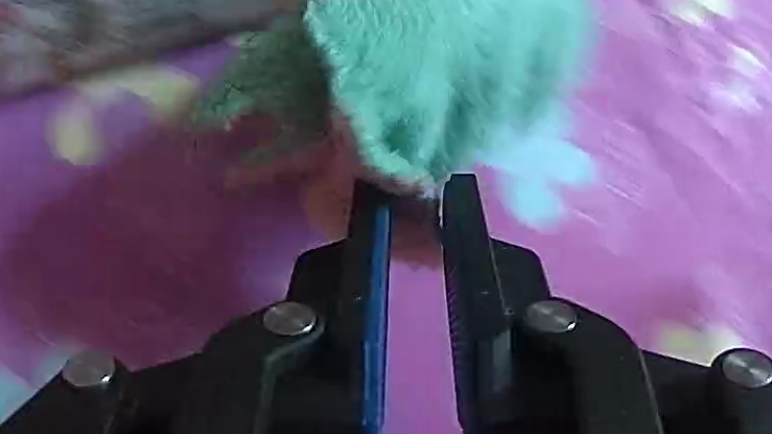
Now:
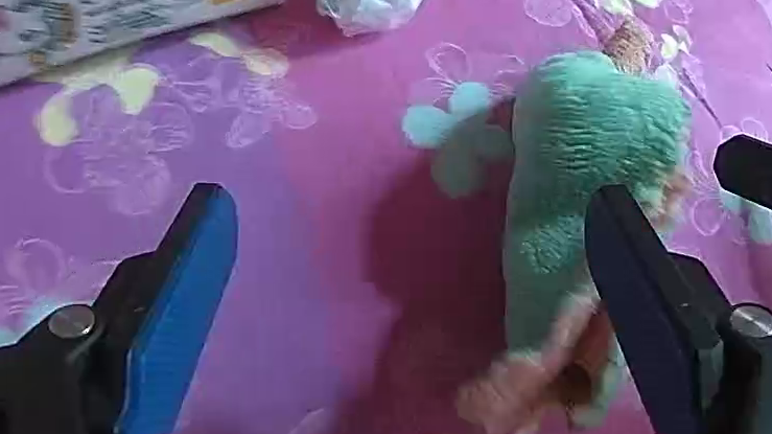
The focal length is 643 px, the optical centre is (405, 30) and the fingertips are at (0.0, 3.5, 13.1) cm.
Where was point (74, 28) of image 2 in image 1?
[99, 27]
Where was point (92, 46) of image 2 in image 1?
[119, 48]
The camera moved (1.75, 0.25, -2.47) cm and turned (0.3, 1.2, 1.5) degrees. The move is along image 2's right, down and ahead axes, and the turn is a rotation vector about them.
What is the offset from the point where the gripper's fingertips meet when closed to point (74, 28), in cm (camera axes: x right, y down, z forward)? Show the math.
Match in image 1: (99, 27)
Lens distortion: noticeable, but triangulation still works here
Without the rotation = (99, 27) rotated by (-0.3, -1.2, -1.5) degrees = (82, 39)
Shift in y = 39 - 28 = 11 px
Pixels from centre = 39 - 30 = 9 px
Depth = (focal length * move down - pixels from centre * move ahead) / shift = (643 * 0.25 - 9 * (-2.47)) / 11 = (160.75 - (-22.23)) / 11 = 182.98 / 11 = 16.6 cm
Right of the camera ≈ -9.4 cm
Down from the camera ≈ 0.0 cm
From the fingertips = (right, down, depth) - fingertips = (-9.4, 0.0, 16.6) - (0.0, 3.5, 13.1) = (-9.4, -3.5, 3.5) cm
Between the fingers? no
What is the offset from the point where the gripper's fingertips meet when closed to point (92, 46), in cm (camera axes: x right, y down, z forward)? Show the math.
Match in image 1: (119, 48)
Lens distortion: noticeable, but triangulation still works here
Without the rotation = (119, 48) rotated by (-0.3, -1.2, -1.5) degrees = (103, 59)
Shift in y = 59 - 46 = 13 px
Pixels from centre = 59 - 30 = 29 px
Depth = (focal length * move down - pixels from centre * move ahead) / shift = (643 * 0.25 - 29 * (-2.47)) / 13 = (160.75 - (-71.63)) / 13 = 232.38 / 13 = 17.9 cm
Right of the camera ≈ -9.5 cm
Down from the camera ≈ 0.5 cm
From the fingertips = (right, down, depth) - fingertips = (-9.5, 0.5, 17.9) - (0.0, 3.5, 13.1) = (-9.5, -3.0, 4.8) cm
Between the fingers? no
